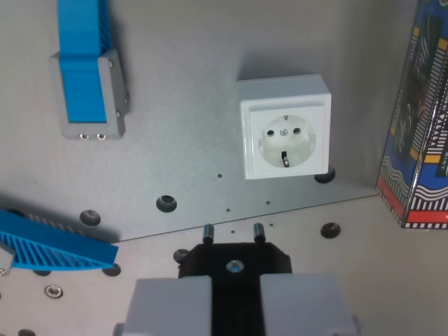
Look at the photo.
Operator: With pixel x growing to the right, is the x of the grey bracket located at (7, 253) minus the x of the standalone white socket positive or negative?
Robot: negative
Operator: Turn this photo 90° to the right: does the standalone white socket end up below or above the grey bracket?
Robot: below
